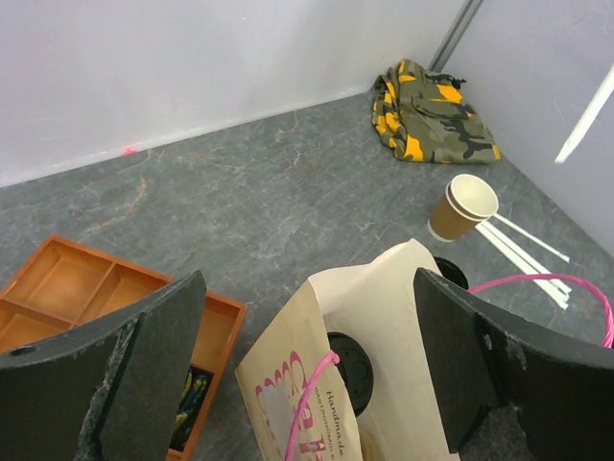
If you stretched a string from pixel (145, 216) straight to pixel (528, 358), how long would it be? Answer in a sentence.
Between pixel (145, 216) and pixel (528, 358), the distance is 0.575 m.
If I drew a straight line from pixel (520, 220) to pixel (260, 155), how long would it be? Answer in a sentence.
Taking depth into account, pixel (520, 220) and pixel (260, 155) are 0.552 m apart.
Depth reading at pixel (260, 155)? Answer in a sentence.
Relative to the camera, pixel (260, 155) sits at a depth of 0.693 m.
